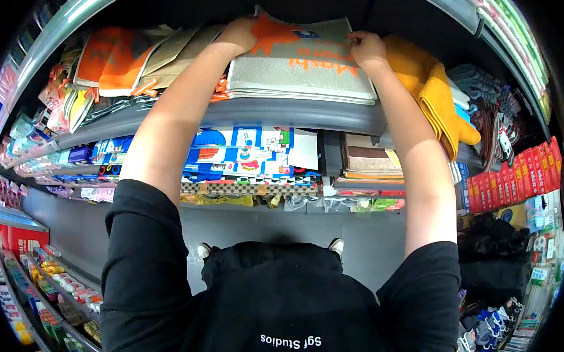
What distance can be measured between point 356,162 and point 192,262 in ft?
4.260

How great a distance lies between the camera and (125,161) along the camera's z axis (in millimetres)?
165

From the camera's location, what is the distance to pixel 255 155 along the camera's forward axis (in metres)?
0.524

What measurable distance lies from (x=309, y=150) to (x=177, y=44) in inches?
16.78

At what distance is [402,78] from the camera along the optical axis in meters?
0.320

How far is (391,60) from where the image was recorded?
1.097 feet

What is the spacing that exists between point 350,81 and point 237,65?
0.201 m

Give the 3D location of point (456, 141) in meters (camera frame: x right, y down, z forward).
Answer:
(0.367, -0.079, 0.286)

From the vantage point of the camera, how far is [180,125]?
0.196 meters

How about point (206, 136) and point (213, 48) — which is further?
point (206, 136)

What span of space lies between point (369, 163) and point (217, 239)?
114.7 centimetres

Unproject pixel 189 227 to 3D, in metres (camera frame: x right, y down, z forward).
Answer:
(-0.642, 0.355, 1.220)

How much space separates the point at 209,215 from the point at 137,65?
1.115 metres

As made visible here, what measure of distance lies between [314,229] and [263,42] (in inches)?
46.20

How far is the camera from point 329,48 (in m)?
0.337

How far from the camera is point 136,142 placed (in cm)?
17.0

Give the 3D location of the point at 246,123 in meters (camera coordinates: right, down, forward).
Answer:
(-0.078, -0.118, 0.426)

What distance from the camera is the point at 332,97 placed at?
0.994 feet

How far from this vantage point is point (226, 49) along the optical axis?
241 mm
